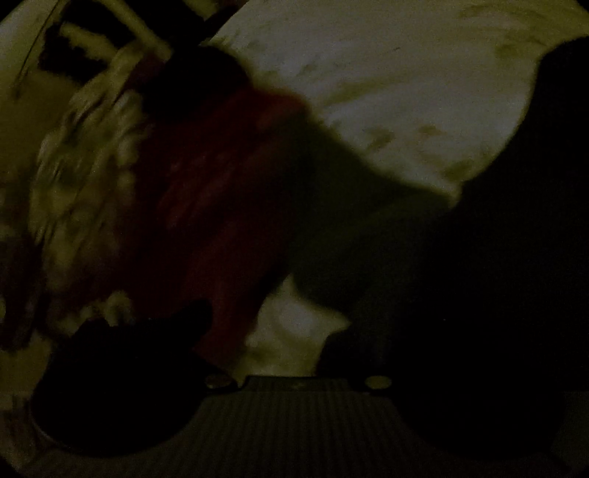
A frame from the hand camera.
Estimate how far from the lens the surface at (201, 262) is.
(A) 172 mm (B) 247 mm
(B)
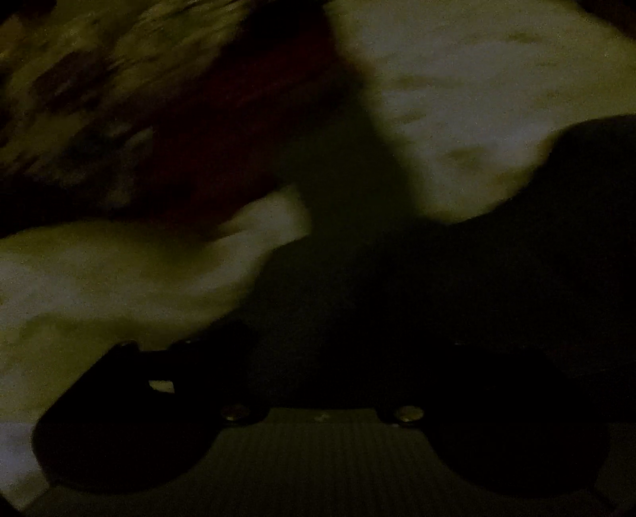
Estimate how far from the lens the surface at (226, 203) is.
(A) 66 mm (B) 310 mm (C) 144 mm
(B)
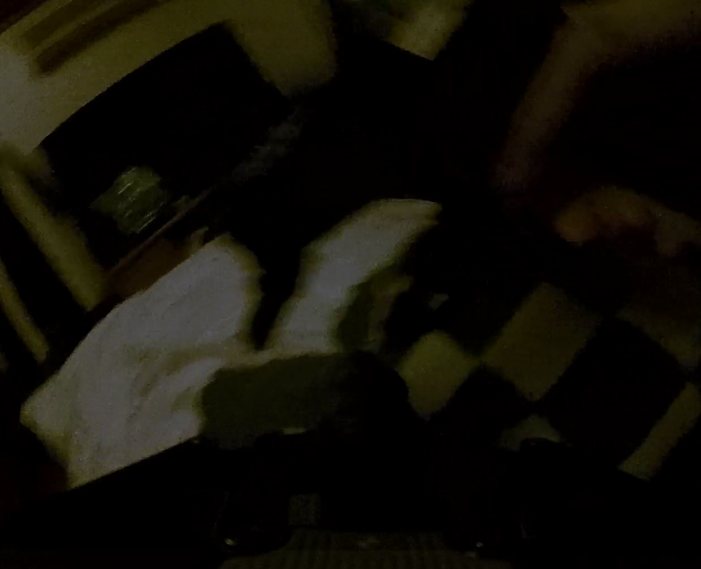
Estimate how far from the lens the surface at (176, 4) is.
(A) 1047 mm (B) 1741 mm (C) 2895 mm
(B)
